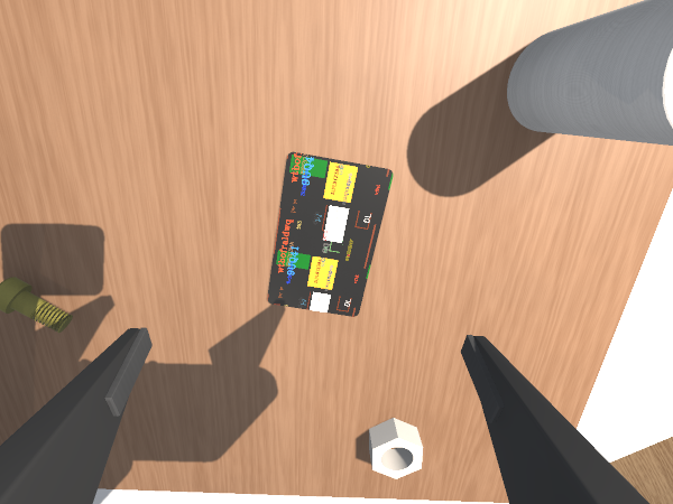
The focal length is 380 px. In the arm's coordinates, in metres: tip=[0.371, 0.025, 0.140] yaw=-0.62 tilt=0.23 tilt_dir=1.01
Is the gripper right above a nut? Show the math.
Nut: pixel (397, 456)
Going straight down, the gripper lands at: (313, 223)
Gap right in the image ≈ 0.061 m
Gap up in the image ≈ -0.161 m
Image right, in the arm's axes = (cos(yaw), sin(yaw)) = (cos(-0.62), sin(-0.62)) = (0.814, -0.581)
Image up, in the arm's axes = (-sin(yaw), cos(yaw)) = (0.581, 0.814)
Move = gap right · image right + gap up · image up = 0.061 · (0.814, -0.581) + (-0.161) · (0.581, 0.814) = (-0.044, -0.166) m
Goal = tip + move = (0.371, 0.025) + (-0.044, -0.166) = (0.327, -0.141) m
Distance to move = √((-0.044)² + (-0.166)²) = 0.172 m
Lined up (within 0.02 m)? 0.172 ≥ 0.02, so no
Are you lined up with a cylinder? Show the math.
Cylinder: pixel (600, 76)
Going straight down, the gripper lands at: (313, 223)
Gap right in the image ≈ 0.087 m
Gap up in the image ≈ 0.067 m
Image right, in the arm's axes = (cos(yaw), sin(yaw)) = (cos(-0.62), sin(-0.62)) = (0.814, -0.581)
Image up, in the arm's axes = (-sin(yaw), cos(yaw)) = (0.581, 0.814)
Move = gap right · image right + gap up · image up = 0.087 · (0.814, -0.581) + 0.067 · (0.581, 0.814) = (0.110, 0.004) m
Goal = tip + move = (0.371, 0.025) + (0.110, 0.004) = (0.481, 0.029) m
Distance to move = √(0.110² + 0.004²) = 0.110 m
Lined up (within 0.02 m)? 0.110 ≥ 0.02, so no
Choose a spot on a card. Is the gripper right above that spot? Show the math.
Card: pixel (326, 233)
Going straight down, the gripper lands at: (313, 223)
Gap right in the image ≈ 0.008 m
Gap up in the image ≈ -0.006 m
Image right, in the arm's axes = (cos(yaw), sin(yaw)) = (cos(-0.62), sin(-0.62)) = (0.814, -0.581)
Image up, in the arm's axes = (-sin(yaw), cos(yaw)) = (0.581, 0.814)
Move = gap right · image right + gap up · image up = 0.008 · (0.814, -0.581) + (-0.006) · (0.581, 0.814) = (0.003, -0.010) m
Goal = tip + move = (0.371, 0.025) + (0.003, -0.010) = (0.374, 0.015) m
Distance to move = √(0.003² + (-0.010)²) = 0.010 m
Lined up (within 0.02 m)? 0.010 < 0.02, so yes
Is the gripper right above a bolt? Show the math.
Bolt: pixel (27, 304)
Going straight down, the gripper lands at: (313, 223)
Gap right in the image ≈ -0.155 m
Gap up in the image ≈ -0.047 m
Image right, in the arm's axes = (cos(yaw), sin(yaw)) = (cos(-0.62), sin(-0.62)) = (0.814, -0.581)
Image up, in the arm's axes = (-sin(yaw), cos(yaw)) = (0.581, 0.814)
Move = gap right · image right + gap up · image up = -0.155 · (0.814, -0.581) + (-0.047) · (0.581, 0.814) = (-0.153, 0.052) m
Goal = tip + move = (0.371, 0.025) + (-0.153, 0.052) = (0.218, 0.077) m
Distance to move = √((-0.153)² + 0.052²) = 0.162 m
Lined up (within 0.02 m)? 0.162 ≥ 0.02, so no
